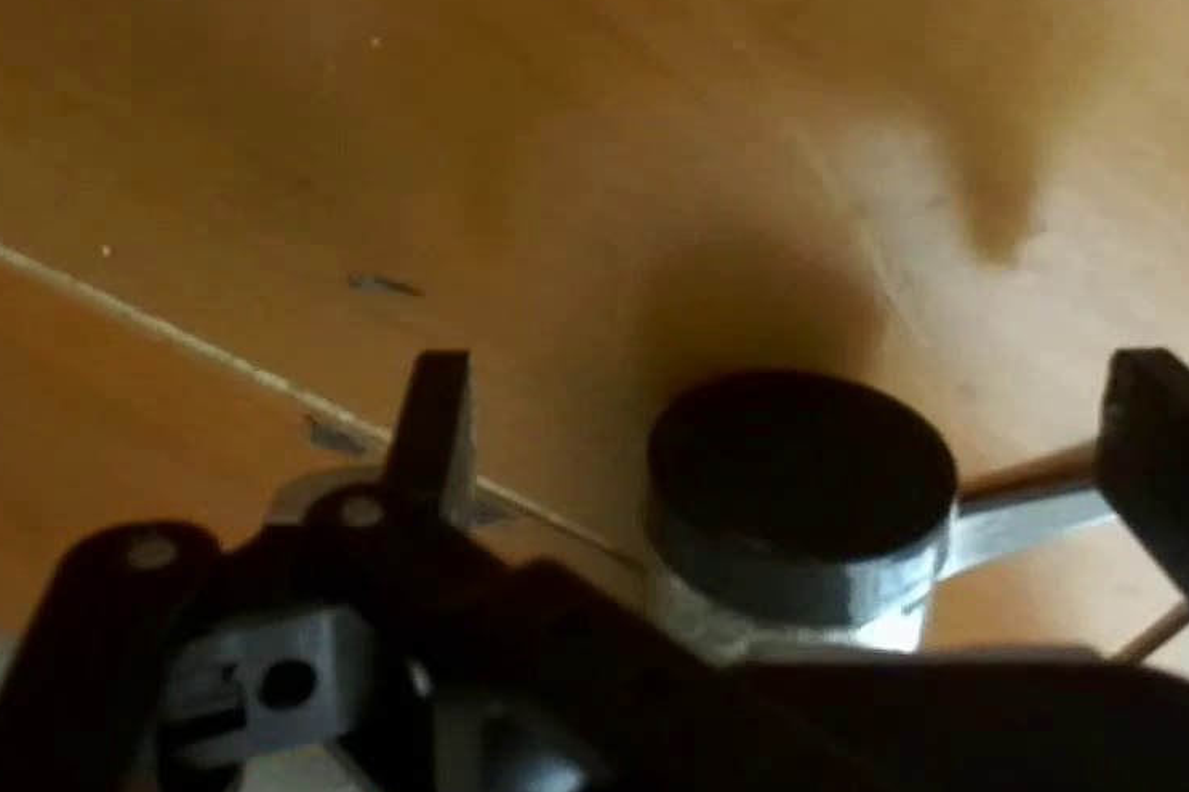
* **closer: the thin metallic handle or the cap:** The cap
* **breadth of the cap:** 1.6 inches
